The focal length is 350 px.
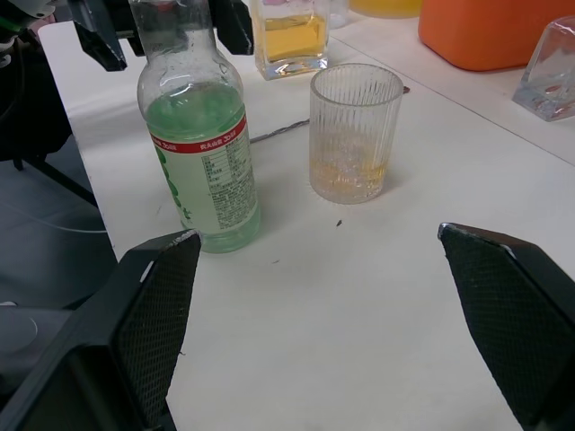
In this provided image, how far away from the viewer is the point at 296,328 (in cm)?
22.6

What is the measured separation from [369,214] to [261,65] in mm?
277

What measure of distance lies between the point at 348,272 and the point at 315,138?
0.356 ft

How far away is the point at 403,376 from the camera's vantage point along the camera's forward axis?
8.05 inches

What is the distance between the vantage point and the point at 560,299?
62 millimetres

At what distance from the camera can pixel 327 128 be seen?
26.9 centimetres

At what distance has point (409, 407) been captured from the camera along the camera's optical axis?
193 millimetres

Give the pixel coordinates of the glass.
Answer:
[354,133]

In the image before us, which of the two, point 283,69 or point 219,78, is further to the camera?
point 283,69

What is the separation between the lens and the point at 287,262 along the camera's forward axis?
26.3cm

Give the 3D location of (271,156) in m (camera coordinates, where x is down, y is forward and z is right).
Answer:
(-0.054, 0.352, -0.016)

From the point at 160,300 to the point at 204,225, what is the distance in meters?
0.18

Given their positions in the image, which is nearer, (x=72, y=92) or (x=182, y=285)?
(x=182, y=285)

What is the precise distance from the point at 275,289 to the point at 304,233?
0.06 m

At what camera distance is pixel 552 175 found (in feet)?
1.05

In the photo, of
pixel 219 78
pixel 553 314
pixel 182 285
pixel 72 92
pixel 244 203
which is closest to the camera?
pixel 553 314

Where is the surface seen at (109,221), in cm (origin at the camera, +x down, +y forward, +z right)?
(0.8, 29.0, -14.7)

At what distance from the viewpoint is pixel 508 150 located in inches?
13.74
